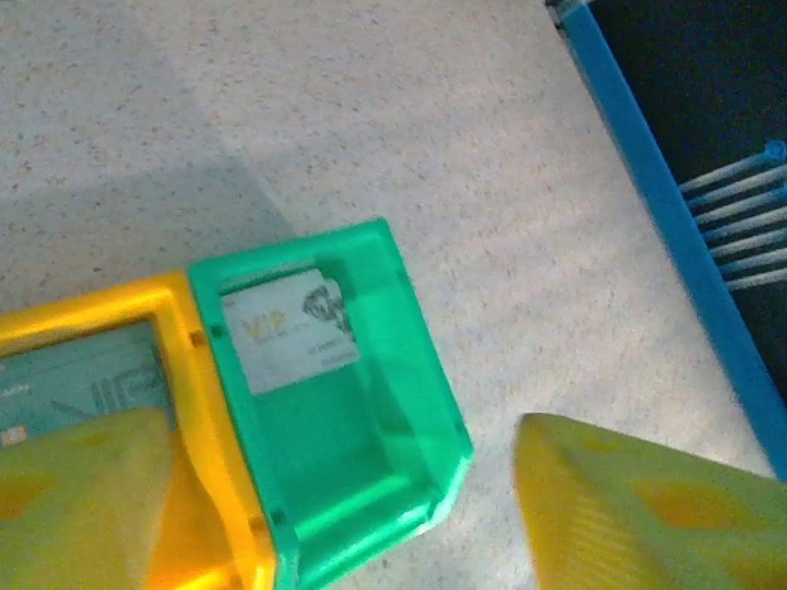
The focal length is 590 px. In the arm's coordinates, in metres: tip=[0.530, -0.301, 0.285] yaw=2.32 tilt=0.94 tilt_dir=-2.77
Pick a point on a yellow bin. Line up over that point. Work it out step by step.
Yellow bin: at (214, 544)
Going straight down, the gripper lands at: (120, 454)
Offset right in the image ≈ 0.052 m
Offset up in the image ≈ -0.044 m
Image right, in the arm's axes = (cos(yaw), sin(yaw)) = (cos(2.32), sin(2.32)) = (-0.681, 0.732)
Image up, in the arm's axes = (-sin(yaw), cos(yaw)) = (-0.732, -0.681)
Move = offset right × image right + offset up × image up = 0.052 × (-0.681, 0.732) + (-0.044) × (-0.732, -0.681) = (-0.003, 0.068) m
Goal = tip + move = (0.530, -0.301) + (-0.003, 0.068) = (0.527, -0.233) m
Distance to move = √((-0.003)² + 0.068²) = 0.068 m
Lined up before the move (within 0.02 m)? 0.068 ≥ 0.02, so no
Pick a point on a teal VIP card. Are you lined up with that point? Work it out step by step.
Teal VIP card: at (17, 398)
Going straight down, the gripper lands at: (120, 454)
Offset right in the image ≈ -0.055 m
Offset up in the image ≈ 0.026 m
Image right, in the arm's axes = (cos(yaw), sin(yaw)) = (cos(2.32), sin(2.32)) = (-0.681, 0.732)
Image up, in the arm's axes = (-sin(yaw), cos(yaw)) = (-0.732, -0.681)
Move = offset right × image right + offset up × image up = -0.055 × (-0.681, 0.732) + 0.026 × (-0.732, -0.681) = (0.018, -0.058) m
Goal = tip + move = (0.530, -0.301) + (0.018, -0.058) = (0.548, -0.359) m
Distance to move = √(0.018² + (-0.058)²) = 0.061 m
Lined up (within 0.02 m)? 0.061 ≥ 0.02, so no
